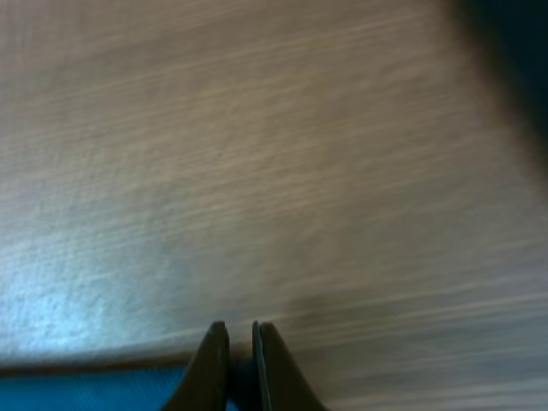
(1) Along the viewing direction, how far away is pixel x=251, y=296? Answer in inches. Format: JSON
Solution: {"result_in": 4.8}
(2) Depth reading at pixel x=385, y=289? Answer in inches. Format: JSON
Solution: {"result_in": 4.6}
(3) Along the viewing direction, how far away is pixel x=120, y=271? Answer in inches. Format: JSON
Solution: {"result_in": 5.1}
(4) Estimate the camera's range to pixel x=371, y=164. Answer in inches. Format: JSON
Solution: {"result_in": 4.9}
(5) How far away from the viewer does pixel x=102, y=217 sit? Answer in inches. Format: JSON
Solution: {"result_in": 5.3}
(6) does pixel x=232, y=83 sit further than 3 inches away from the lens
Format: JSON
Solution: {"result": true}
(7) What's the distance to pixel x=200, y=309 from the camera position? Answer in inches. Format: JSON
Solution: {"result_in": 4.8}
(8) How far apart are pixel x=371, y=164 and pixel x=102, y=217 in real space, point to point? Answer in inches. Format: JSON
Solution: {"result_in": 3.9}
